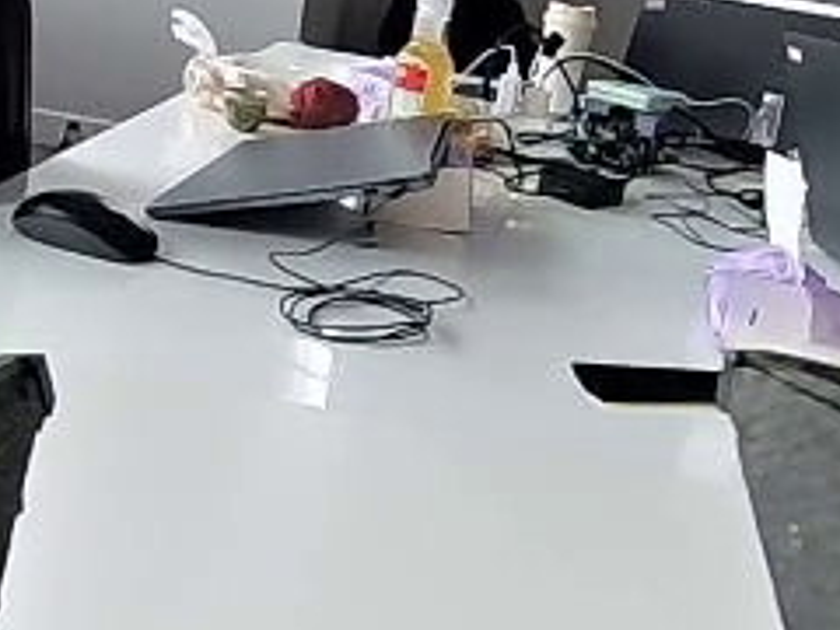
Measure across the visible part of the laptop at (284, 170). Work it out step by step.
True size ~ 22.9 cm
Opposite edges: (180, 183), (441, 152)
Size in pixels = sqrt((441 - 180)**2 + (183 - 152)**2) = 263 px
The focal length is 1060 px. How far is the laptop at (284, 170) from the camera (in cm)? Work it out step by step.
Depth = focal length * true size / size in pixels = 1060 * 22.9 / 263 = 92.3 cm
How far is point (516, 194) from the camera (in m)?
1.145
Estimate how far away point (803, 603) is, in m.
0.084
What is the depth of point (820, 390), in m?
0.084
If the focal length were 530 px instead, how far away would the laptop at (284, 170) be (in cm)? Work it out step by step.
Depth = focal length * true size / size in pixels = 530 * 22.9 / 263 = 46.1 cm
